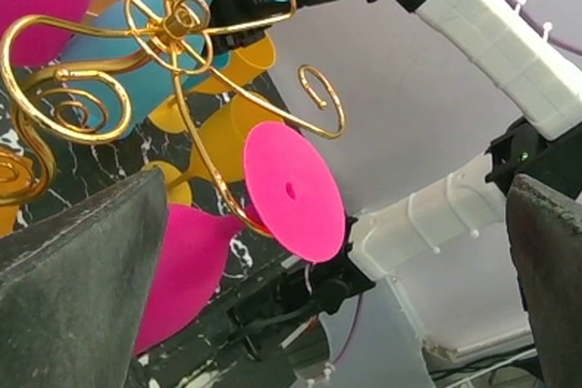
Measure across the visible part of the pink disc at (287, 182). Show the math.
True size ≈ 7.3 cm
Edge pixels: (258, 124), (326, 259)
Size in the image = √((326 - 258)² + (259 - 124)²) = 151 px
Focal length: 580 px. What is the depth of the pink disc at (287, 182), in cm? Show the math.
Depth = focal length · true size / size in the image = 580 · 7.3 / 151 = 28.0 cm
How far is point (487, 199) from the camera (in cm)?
57.4
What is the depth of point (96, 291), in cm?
10.8
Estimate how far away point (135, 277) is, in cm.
12.8
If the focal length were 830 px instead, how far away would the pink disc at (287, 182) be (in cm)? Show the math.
Depth = focal length · true size / size in the image = 830 · 7.3 / 151 = 40.1 cm
